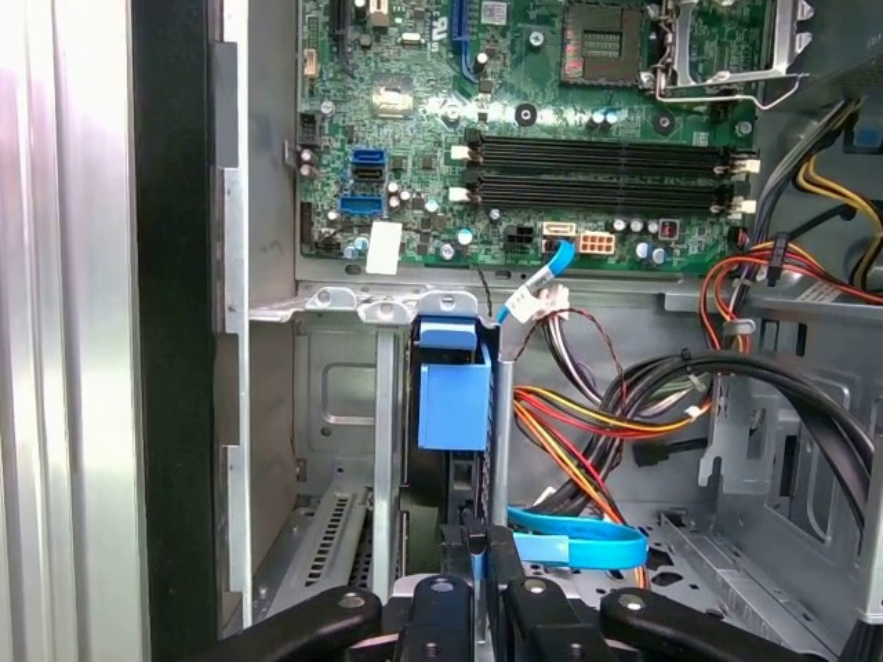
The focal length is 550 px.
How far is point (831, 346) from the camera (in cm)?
23.4
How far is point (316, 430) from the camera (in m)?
0.320
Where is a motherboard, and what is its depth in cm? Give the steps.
Pixel: (501, 127)
Edges: (298, 136), (751, 136)
Span in the image = 751 − 298 = 453 px
Real span ≈ 24.1 cm
Distance from the camera = focal length × real span / span in the image = 550 × 24.1 / 453 = 29.3 cm
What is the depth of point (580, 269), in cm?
30.1
